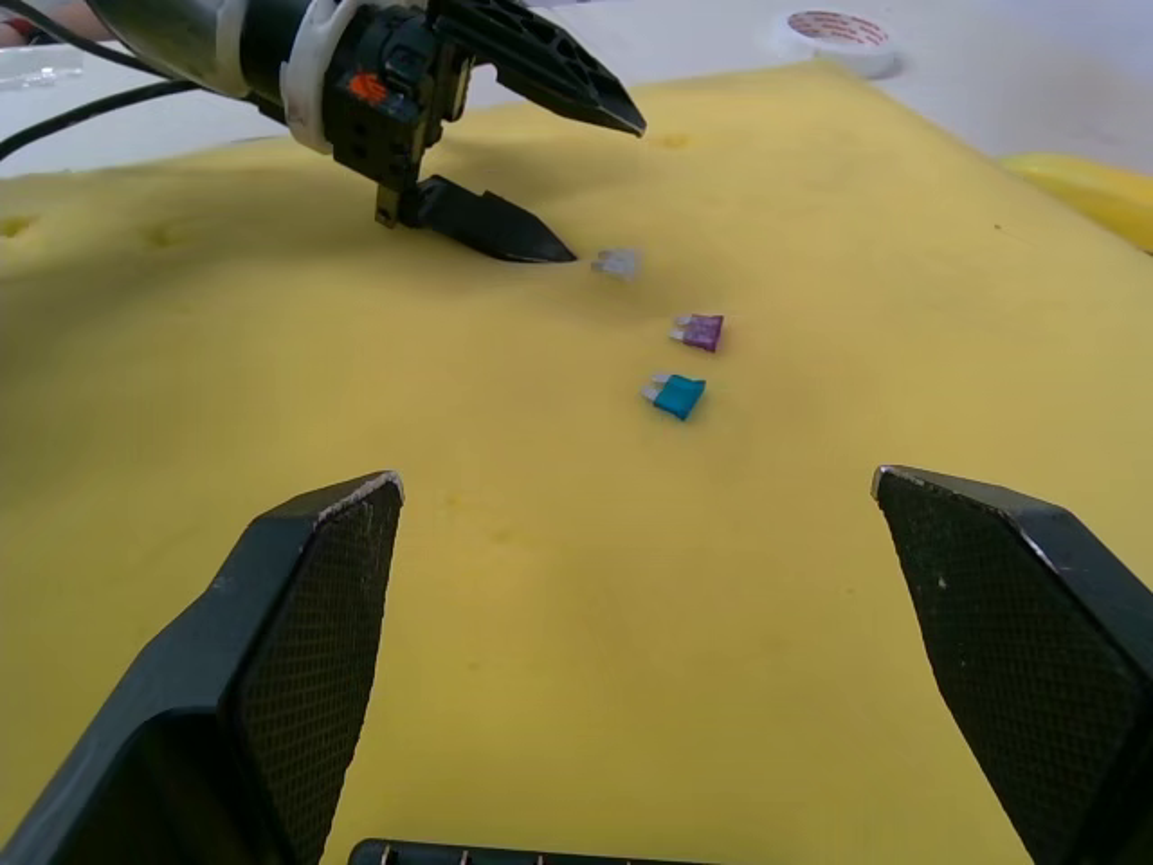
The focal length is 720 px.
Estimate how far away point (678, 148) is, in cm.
38.2
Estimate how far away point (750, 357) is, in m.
0.264
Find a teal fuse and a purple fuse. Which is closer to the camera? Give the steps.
Teal fuse: pixel (674, 395), depth ~ 24.2 cm
Purple fuse: pixel (698, 332), depth ~ 26.9 cm
Depths: 24.2 < 26.9
Closer to the camera: teal fuse
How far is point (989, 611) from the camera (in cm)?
7.7
